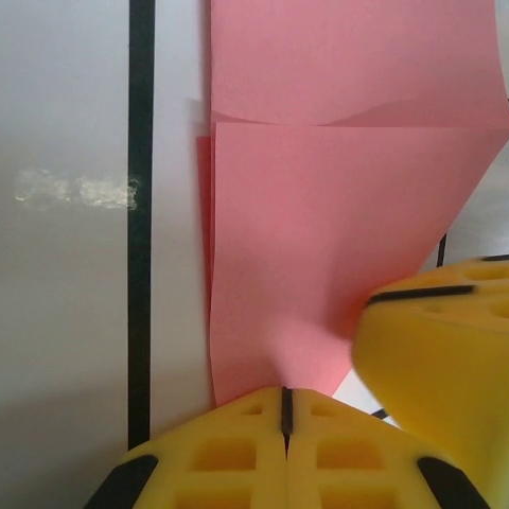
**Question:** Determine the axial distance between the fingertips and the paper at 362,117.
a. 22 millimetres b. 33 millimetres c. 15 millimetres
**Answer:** b. 33 millimetres

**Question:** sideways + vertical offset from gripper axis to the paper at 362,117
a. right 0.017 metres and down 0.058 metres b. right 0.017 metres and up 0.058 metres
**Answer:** b. right 0.017 metres and up 0.058 metres

